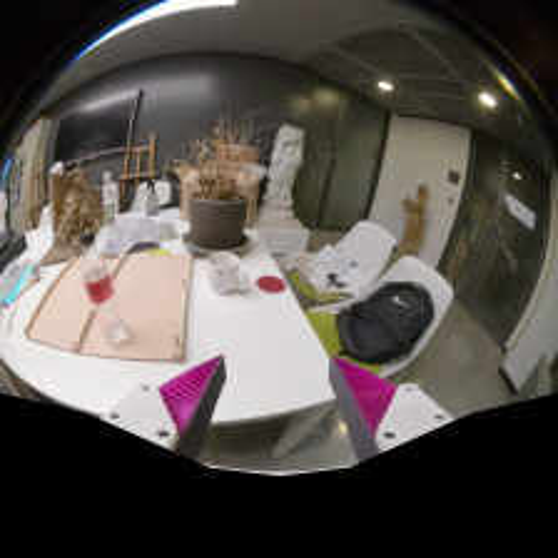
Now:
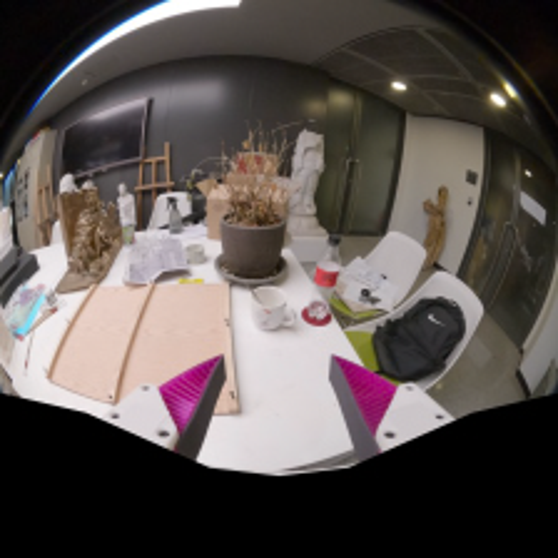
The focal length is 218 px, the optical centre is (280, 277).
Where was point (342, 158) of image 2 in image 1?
[323, 154]
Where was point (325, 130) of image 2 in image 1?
[305, 126]
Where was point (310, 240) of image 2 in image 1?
[285, 232]
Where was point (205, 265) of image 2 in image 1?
[174, 240]
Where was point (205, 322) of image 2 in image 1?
[166, 285]
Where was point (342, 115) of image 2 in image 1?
[326, 113]
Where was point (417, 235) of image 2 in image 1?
[395, 232]
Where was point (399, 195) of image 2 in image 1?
[379, 193]
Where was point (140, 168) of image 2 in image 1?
[126, 157]
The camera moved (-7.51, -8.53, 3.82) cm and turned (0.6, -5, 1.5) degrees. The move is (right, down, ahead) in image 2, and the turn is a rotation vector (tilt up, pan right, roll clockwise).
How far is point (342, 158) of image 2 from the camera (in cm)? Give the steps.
In image 1: (323, 154)
Lens distortion: too large to triangulate
Depth by eye ~ 285.8 cm
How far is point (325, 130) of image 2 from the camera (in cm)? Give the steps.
In image 1: (305, 126)
Lens distortion: too large to triangulate
Depth by eye ~ 254.8 cm
